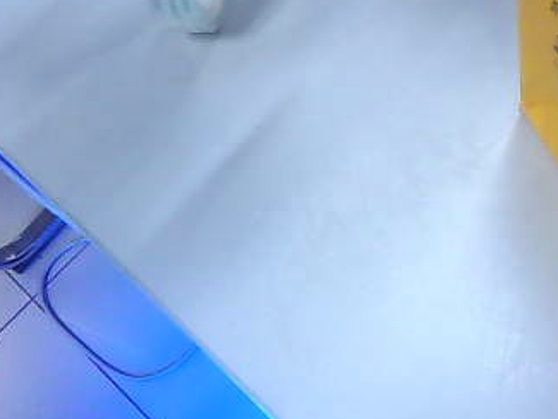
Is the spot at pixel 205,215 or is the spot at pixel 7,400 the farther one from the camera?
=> the spot at pixel 7,400
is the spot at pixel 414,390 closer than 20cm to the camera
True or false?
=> false
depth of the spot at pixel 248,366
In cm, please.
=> 27.9cm
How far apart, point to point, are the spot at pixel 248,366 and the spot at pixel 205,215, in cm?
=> 6.3cm
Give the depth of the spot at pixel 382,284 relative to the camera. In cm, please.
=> 27.8cm
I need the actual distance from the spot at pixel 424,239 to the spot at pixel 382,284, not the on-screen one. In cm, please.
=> 2.3cm
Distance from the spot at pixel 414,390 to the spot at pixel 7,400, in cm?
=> 101.5cm
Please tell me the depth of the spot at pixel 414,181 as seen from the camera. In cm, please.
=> 29.2cm
